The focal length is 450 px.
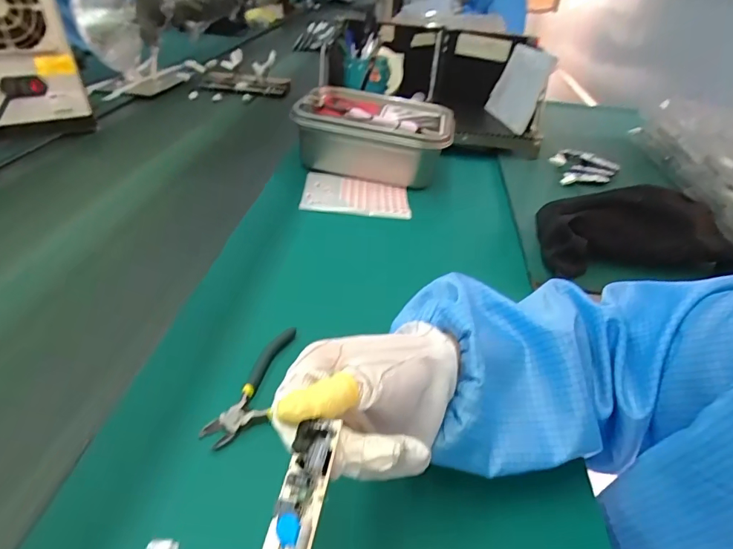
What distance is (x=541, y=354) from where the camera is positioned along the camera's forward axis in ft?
1.055

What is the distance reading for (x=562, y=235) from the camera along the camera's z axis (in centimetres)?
52.3

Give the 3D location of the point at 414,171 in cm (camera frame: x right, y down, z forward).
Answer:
(7.3, -15.7, 68.0)

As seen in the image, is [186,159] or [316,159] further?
[186,159]

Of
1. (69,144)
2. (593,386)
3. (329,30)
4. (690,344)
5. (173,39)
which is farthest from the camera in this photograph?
(329,30)

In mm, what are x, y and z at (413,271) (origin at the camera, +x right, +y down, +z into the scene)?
(80, -4, 764)

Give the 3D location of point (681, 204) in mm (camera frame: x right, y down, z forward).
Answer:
(377, -84, 537)

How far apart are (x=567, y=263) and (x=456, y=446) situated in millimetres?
325

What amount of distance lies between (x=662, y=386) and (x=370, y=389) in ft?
0.767

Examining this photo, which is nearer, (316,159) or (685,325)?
(685,325)

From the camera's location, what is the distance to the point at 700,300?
13.04 inches

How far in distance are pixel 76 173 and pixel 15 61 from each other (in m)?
0.182

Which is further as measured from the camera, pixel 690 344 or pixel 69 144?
pixel 69 144

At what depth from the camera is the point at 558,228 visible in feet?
1.753

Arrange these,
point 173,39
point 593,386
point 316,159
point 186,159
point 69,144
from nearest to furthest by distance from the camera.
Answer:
point 593,386
point 316,159
point 69,144
point 186,159
point 173,39

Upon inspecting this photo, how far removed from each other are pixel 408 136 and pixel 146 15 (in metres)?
0.683

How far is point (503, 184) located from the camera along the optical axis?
0.758 m

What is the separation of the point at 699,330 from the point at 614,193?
30.8cm

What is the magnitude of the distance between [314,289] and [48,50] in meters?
0.576

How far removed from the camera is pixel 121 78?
3.483 ft

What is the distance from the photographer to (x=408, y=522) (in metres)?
0.319

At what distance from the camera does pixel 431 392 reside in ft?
0.870

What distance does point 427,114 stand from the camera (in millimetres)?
736
